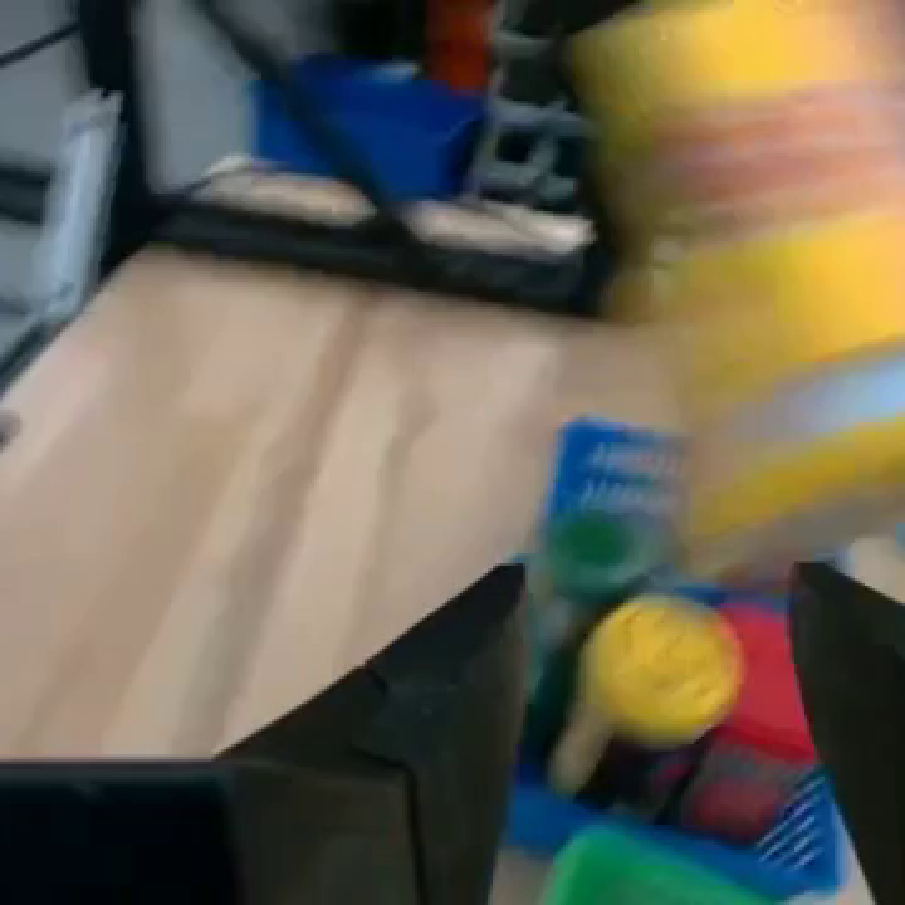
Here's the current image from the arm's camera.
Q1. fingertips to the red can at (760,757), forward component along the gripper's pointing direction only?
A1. About 13.7 cm.

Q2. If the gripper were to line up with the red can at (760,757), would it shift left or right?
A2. I'm going with right.

